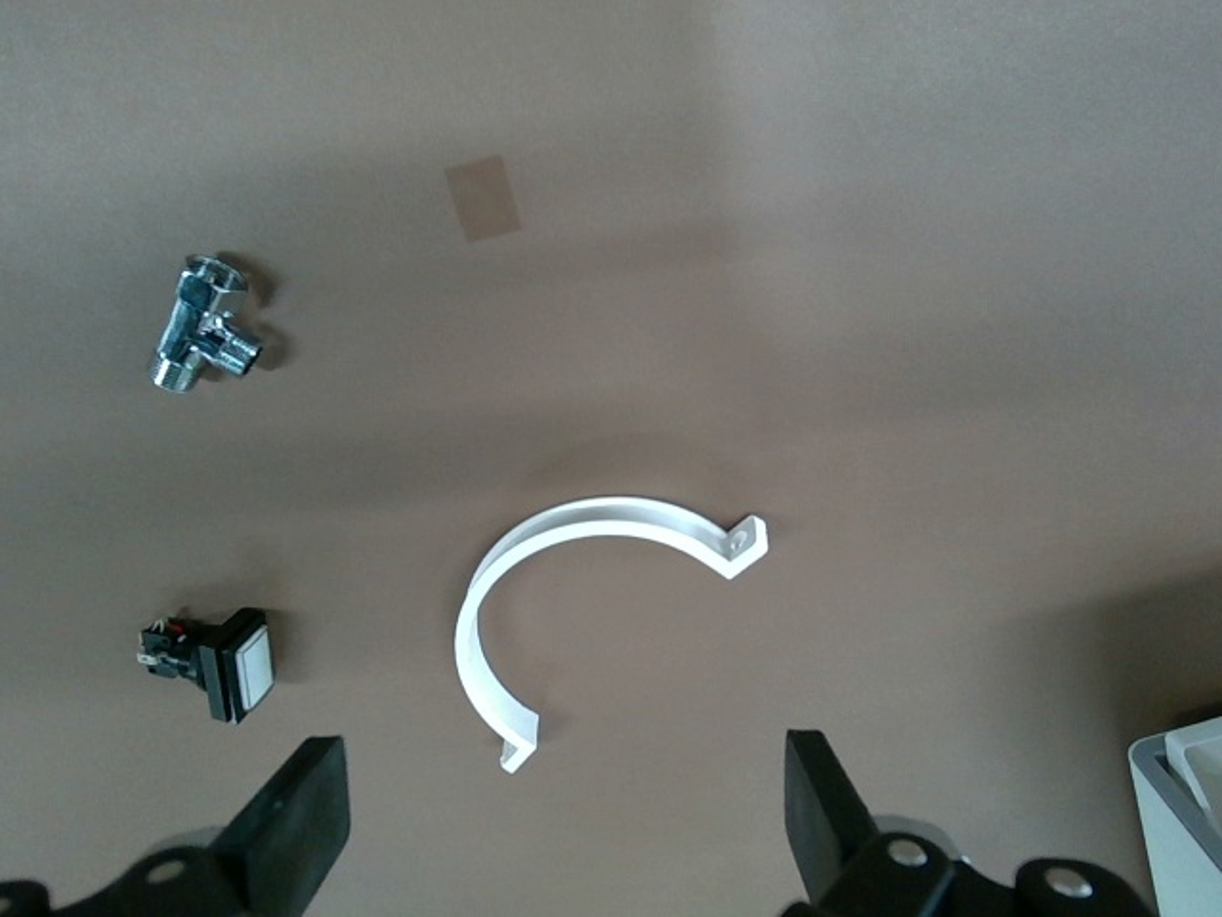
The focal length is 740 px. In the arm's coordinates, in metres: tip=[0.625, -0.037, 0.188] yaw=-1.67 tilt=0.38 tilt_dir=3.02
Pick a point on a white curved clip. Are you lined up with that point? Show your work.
White curved clip: at (621, 516)
Where the gripper would land: (595, 409)
Error right in the image ≈ 0.011 m
Error up in the image ≈ -0.051 m
Image right, in the arm's axes = (cos(yaw), sin(yaw)) = (cos(-1.67), sin(-1.67)) = (-0.099, -0.995)
Image up, in the arm's axes = (-sin(yaw), cos(yaw)) = (0.995, -0.099)
Move = error right × image right + error up × image up = 0.011 × (-0.099, -0.995) + (-0.051) × (0.995, -0.099) = (-0.052, -0.006) m
New position = tip + move = (0.625, -0.037) + (-0.052, -0.006) = (0.573, -0.043) m
Distance to move = √((-0.052)² + (-0.006)²) = 0.052 m
Lined up (within 0.02 m)? 0.052 ≥ 0.02, so no
